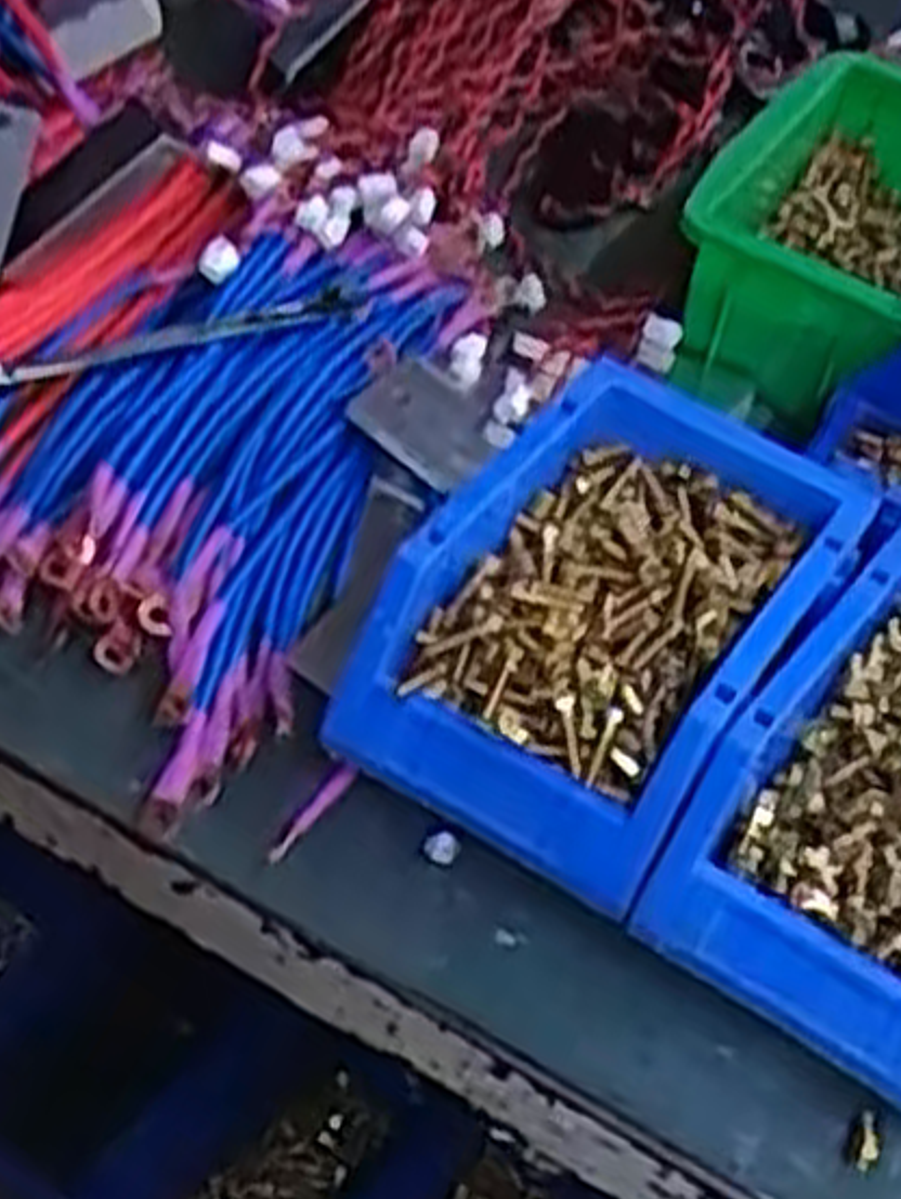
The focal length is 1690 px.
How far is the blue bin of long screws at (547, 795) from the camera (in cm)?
52.7
